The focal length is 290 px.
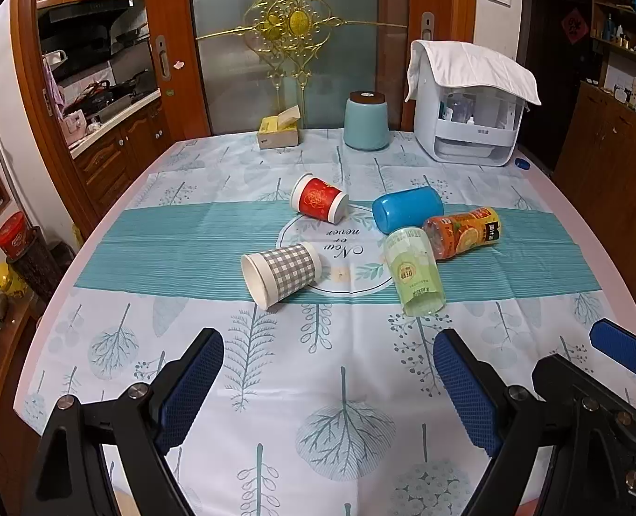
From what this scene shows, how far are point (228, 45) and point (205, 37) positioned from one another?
79mm

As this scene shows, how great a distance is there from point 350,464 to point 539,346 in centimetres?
28.8

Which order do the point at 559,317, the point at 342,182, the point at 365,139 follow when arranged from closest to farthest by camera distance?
the point at 559,317
the point at 342,182
the point at 365,139

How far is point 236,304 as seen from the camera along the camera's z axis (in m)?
0.367

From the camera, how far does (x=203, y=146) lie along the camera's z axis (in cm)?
74.9

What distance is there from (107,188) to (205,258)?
1.325m

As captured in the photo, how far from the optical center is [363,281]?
1.273 ft

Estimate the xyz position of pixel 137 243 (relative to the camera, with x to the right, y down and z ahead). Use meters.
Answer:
(-0.340, -0.027, 0.463)

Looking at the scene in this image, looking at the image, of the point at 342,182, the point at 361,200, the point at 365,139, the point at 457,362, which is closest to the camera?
the point at 457,362

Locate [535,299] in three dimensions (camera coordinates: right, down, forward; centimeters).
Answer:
(33.2, 6.4, 34.5)

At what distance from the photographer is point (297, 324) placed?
345mm

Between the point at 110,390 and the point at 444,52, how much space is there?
81.4 cm

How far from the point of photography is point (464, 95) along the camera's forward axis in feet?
1.679

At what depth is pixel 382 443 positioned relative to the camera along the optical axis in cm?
23.9

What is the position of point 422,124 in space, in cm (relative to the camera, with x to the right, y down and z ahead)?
(25.5, -32.9, 62.0)

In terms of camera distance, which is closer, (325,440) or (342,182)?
(325,440)

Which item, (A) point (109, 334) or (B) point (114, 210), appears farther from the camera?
(B) point (114, 210)

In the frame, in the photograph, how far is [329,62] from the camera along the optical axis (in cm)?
67.5

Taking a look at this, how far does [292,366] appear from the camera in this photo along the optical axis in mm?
306

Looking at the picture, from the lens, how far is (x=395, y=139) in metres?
0.725

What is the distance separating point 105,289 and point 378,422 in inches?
17.90

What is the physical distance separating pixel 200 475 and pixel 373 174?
1.971 ft

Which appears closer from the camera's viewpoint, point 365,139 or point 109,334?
point 109,334
